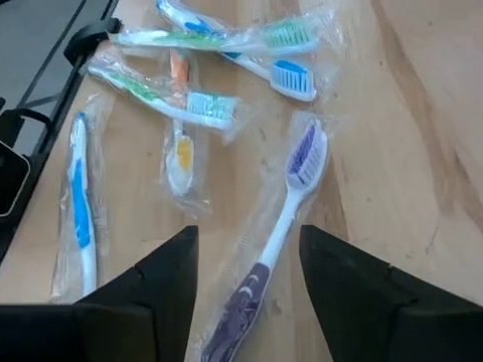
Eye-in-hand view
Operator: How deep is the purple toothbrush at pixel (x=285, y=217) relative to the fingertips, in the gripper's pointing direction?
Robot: Estimated 0.03 metres.
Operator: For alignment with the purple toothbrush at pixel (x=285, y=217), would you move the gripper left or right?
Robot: Right!
